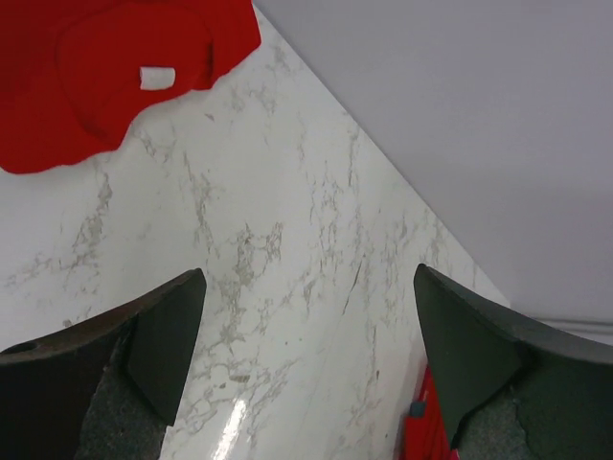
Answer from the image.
point 140,230 depth from viewpoint (inches) = 14
camera depth of point 566,198 (inches) = 22
point 412,422 z distance from camera (inches) = 22
point 409,181 camera distance (inches) = 26
point 307,415 distance from lens (inches) = 19
point 276,29 z-depth (inches) = 20
